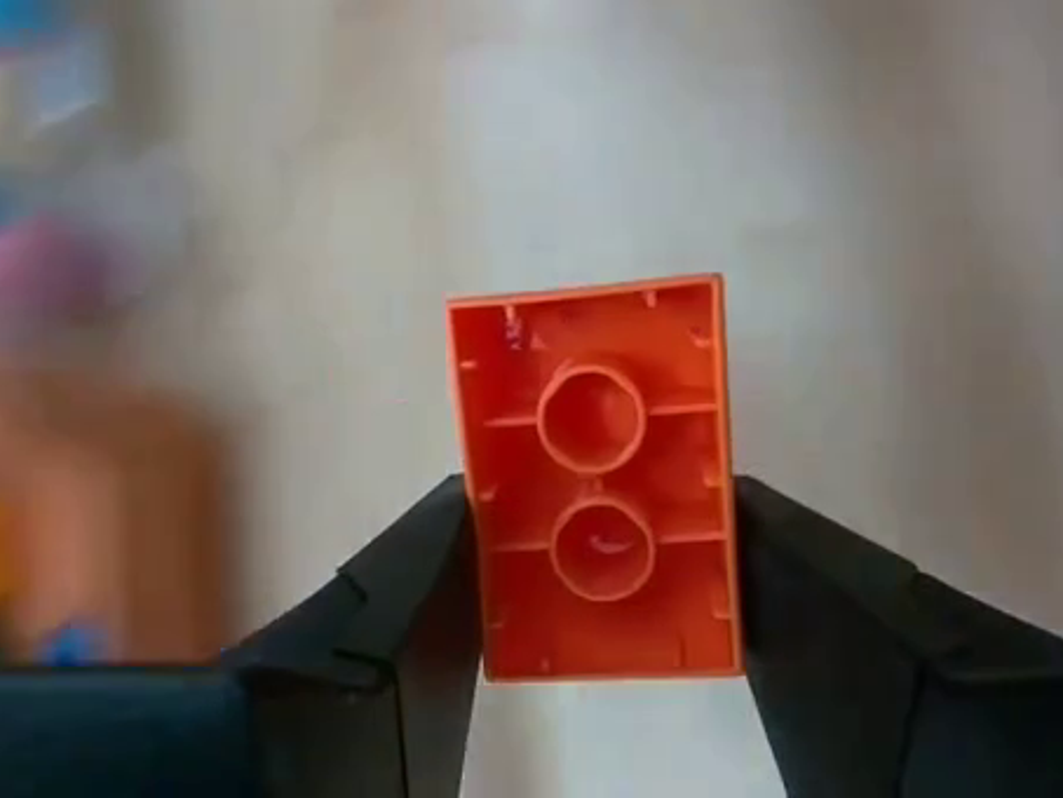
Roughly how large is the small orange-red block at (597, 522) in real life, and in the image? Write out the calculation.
Physical size ≈ 4.7 cm
Opposite edges: (584, 289), (607, 676)
Size in pixels = √((607 − 584)² + (676 − 289)²) = 388 px
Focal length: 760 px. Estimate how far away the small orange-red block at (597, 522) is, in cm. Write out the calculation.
Distance = focal length × physical size / size in pixels = 760 × 4.7 / 388 = 9.2 cm
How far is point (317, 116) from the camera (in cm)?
22.7
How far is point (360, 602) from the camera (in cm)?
6.8
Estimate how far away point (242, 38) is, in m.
0.238
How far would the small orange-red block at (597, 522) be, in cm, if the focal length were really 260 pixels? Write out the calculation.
Distance = focal length × physical size / size in pixels = 260 × 4.7 / 388 = 3.1 cm
